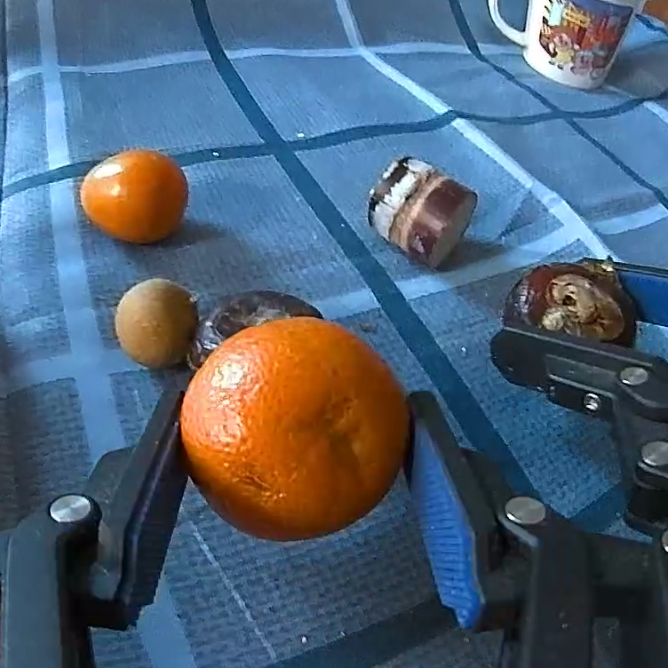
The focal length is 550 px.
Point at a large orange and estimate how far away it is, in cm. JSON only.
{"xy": [294, 422], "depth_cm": 9.2}
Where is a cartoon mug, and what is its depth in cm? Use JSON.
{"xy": [585, 1], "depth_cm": 32.0}
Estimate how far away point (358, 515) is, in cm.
9.6
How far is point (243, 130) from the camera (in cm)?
27.0
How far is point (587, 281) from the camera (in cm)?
14.7
